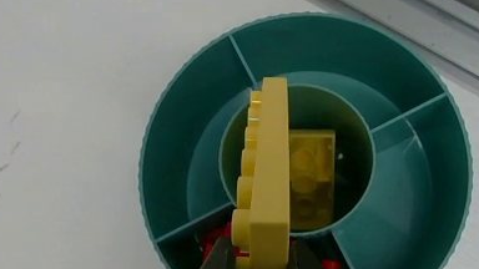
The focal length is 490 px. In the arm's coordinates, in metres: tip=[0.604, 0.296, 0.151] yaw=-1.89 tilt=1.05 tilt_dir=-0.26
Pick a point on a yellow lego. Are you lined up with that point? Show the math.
Yellow lego: pixel (268, 184)
Where the gripper would land if lowered vertically: (261, 249)
Offset right in the picture ≈ 0.005 m
Offset up in the picture ≈ 0.016 m
Picture right, in the arm's axes = (cos(yaw), sin(yaw)) = (cos(-1.89), sin(-1.89)) = (-0.314, -0.949)
Picture up, in the arm's axes = (-sin(yaw), cos(yaw)) = (0.949, -0.314)
Move = offset right · picture right + offset up · picture up = 0.005 · (-0.314, -0.949) + 0.016 · (0.949, -0.314) = (0.014, -0.010) m
Target = tip + move = (0.604, 0.296) + (0.014, -0.010) = (0.618, 0.286) m
Length of the move = √(0.014² + (-0.010)²) = 0.017 m
Lined up (within 0.02 m)? 0.017 < 0.02, so yes
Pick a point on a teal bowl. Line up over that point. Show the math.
Teal bowl: pixel (418, 184)
Where the gripper would land if lowered vertically: (261, 249)
Offset right in the picture ≈ 0.073 m
Offset up in the picture ≈ 0.042 m
Picture right, in the arm's axes = (cos(yaw), sin(yaw)) = (cos(-1.89), sin(-1.89)) = (-0.314, -0.949)
Picture up, in the arm's axes = (-sin(yaw), cos(yaw)) = (0.949, -0.314)
Move = offset right · picture right + offset up · picture up = 0.073 · (-0.314, -0.949) + 0.042 · (0.949, -0.314) = (0.017, -0.082) m
Target = tip + move = (0.604, 0.296) + (0.017, -0.082) = (0.621, 0.214) m
Length of the move = √(0.017² + (-0.082)²) = 0.084 m
Lined up to begin with (within 0.02 m)? 0.084 ≥ 0.02, so no
